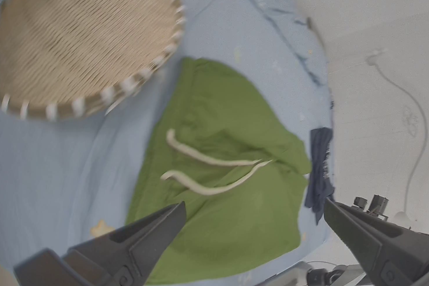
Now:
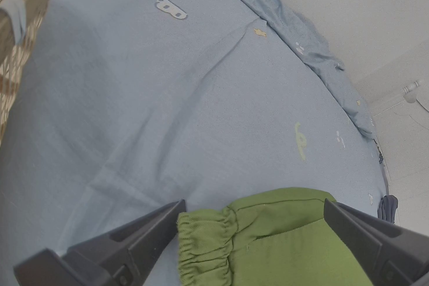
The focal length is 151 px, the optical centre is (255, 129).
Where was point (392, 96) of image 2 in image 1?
[355, 57]
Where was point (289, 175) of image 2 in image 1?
[227, 64]
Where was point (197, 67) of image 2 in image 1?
[191, 15]
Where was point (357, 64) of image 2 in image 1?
[332, 24]
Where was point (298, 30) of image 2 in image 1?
out of view
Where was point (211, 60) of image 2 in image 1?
[197, 12]
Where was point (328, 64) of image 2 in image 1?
[286, 17]
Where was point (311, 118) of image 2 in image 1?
[251, 47]
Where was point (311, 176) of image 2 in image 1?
[241, 70]
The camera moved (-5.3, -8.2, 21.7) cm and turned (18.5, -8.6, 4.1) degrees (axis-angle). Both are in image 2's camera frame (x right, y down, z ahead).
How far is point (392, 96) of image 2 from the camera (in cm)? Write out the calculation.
In image 1: (355, 57)
Lens distortion: too large to triangulate
Estimated depth ≈ 96.8 cm
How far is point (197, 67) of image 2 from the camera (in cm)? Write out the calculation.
In image 1: (191, 15)
Lens distortion: too large to triangulate
Estimated depth ≈ 12.7 cm
